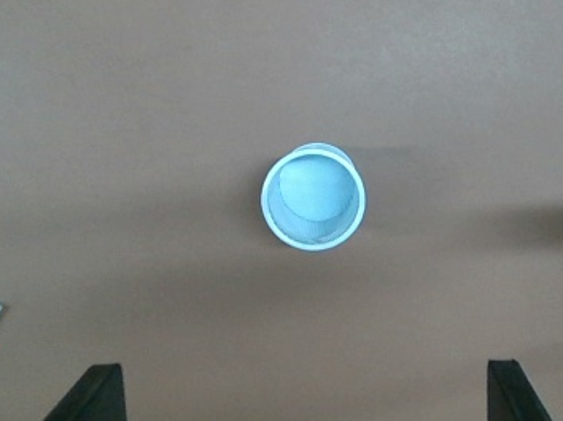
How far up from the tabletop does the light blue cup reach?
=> 7.9 cm
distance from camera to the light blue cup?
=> 62.6 cm
